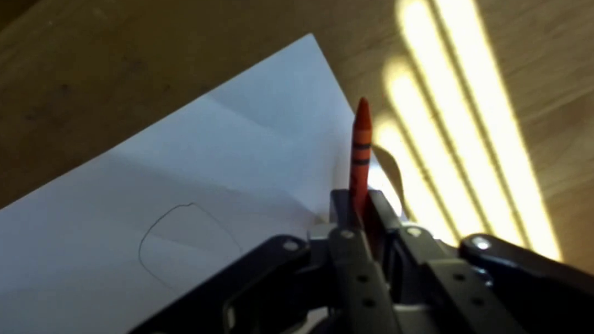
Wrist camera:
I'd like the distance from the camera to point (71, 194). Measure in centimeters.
approx. 19.5 cm
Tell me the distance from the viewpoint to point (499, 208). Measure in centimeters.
approx. 20.9 cm
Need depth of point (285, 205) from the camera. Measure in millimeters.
approx. 203 mm
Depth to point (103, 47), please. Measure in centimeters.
approx. 16.1 cm
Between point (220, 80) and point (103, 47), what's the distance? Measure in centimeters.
approx. 4.8 cm
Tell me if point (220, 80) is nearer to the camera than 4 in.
no
